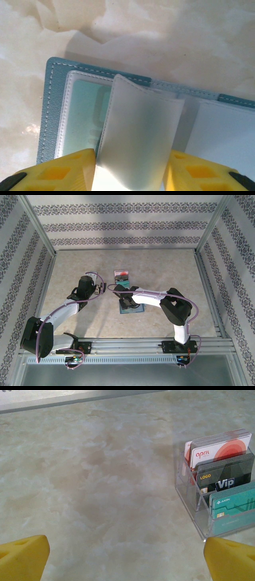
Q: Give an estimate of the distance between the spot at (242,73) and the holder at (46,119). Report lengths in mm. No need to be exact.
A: 122 millimeters.
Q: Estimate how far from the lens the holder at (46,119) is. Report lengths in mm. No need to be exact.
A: 92 millimeters.
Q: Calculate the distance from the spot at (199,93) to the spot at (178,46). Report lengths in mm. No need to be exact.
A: 30 millimeters.
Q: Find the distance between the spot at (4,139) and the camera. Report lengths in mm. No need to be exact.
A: 99 millimeters.
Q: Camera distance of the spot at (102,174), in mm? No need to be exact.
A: 87 millimeters.
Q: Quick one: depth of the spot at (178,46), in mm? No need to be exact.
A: 92 millimeters.
